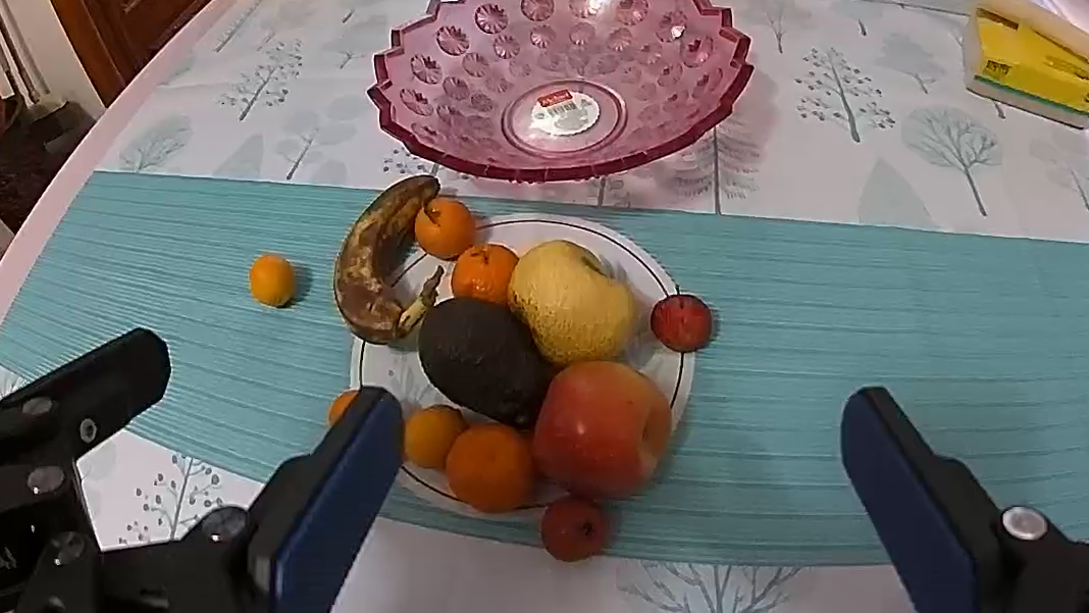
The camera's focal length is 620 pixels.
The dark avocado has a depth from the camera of 29.7cm.
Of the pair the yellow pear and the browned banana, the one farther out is the browned banana.
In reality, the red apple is 6.0cm wide.
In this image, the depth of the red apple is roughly 26.5cm.
